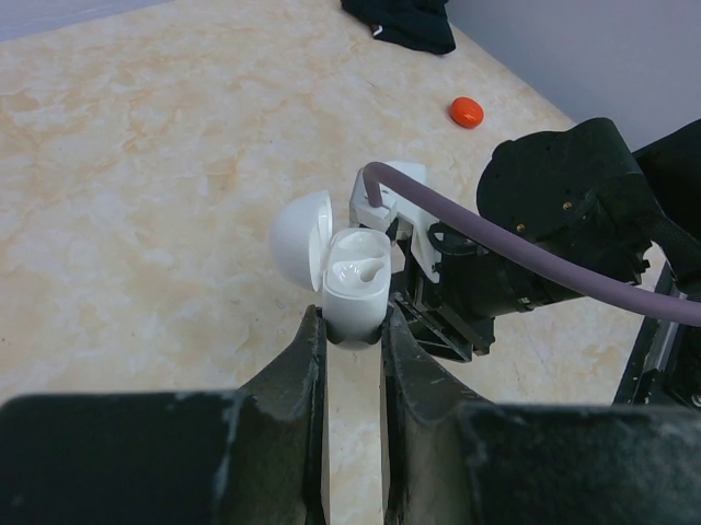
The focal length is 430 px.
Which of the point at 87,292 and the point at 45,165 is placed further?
the point at 45,165

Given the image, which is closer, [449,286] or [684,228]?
[684,228]

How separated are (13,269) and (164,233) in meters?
0.112

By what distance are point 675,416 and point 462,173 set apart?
543mm

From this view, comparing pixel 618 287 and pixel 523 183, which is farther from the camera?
pixel 523 183

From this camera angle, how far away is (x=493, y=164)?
0.217m

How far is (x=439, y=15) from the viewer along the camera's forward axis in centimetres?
68.9

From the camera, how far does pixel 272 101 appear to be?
1.655ft

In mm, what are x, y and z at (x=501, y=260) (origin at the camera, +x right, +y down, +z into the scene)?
(93, -1, 274)

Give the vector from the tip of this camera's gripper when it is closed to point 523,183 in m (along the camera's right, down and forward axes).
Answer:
(0.079, -0.058, 0.055)

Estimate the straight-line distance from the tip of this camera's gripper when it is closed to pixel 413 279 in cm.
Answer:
14.1

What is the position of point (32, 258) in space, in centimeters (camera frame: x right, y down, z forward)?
(-25.5, -0.4, 33.4)

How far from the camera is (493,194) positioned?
0.213 metres

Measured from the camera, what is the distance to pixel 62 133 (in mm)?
396

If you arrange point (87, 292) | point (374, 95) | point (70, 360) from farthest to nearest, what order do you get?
point (374, 95), point (87, 292), point (70, 360)

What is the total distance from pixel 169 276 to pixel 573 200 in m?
0.311

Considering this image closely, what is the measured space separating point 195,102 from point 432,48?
0.386 metres

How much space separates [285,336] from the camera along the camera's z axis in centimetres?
36.9

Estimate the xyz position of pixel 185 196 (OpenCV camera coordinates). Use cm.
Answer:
(-16.2, -6.4, 40.5)

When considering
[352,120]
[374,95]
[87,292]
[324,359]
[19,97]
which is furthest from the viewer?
[374,95]

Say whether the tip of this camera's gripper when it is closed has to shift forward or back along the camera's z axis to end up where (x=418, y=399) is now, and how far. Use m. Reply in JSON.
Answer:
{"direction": "back", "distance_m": 0.072}

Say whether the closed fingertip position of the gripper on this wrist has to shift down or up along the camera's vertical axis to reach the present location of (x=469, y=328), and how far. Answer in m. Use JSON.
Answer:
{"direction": "down", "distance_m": 0.026}

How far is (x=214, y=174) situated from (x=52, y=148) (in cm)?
14.2

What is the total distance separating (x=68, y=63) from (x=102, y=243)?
0.223 m

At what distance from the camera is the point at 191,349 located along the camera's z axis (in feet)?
1.110

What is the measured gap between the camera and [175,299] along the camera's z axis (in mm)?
354

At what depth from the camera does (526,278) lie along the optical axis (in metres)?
0.265
